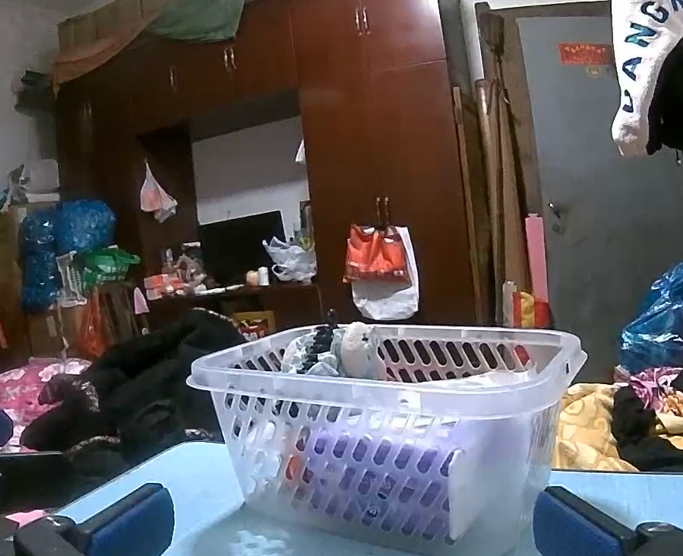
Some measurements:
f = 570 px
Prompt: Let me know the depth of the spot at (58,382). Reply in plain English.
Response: The spot at (58,382) has a depth from the camera of 1.64 m.

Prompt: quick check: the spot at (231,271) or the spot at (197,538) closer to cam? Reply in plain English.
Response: Comparing the spot at (231,271) and the spot at (197,538), the smaller distance from the camera belongs to the spot at (197,538).

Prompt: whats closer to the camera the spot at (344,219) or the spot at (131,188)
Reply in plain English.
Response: Out of the spot at (344,219) and the spot at (131,188), closest to the camera is the spot at (344,219).

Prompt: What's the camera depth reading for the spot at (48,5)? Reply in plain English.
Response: Looking through the camera, the spot at (48,5) is about 3.67 m away.

